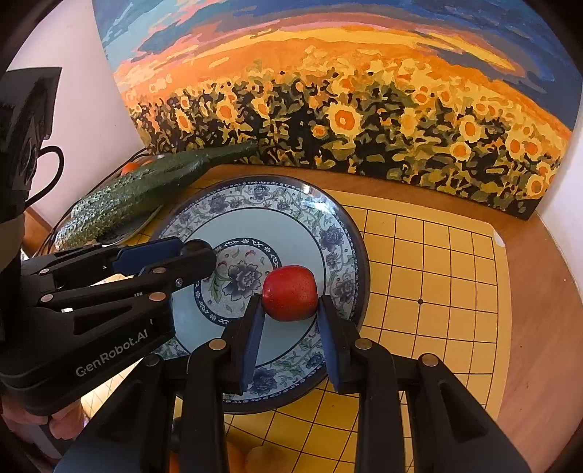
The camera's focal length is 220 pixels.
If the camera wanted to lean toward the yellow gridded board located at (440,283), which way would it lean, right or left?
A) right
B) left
A) right
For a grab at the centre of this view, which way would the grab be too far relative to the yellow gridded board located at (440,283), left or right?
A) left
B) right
A) left
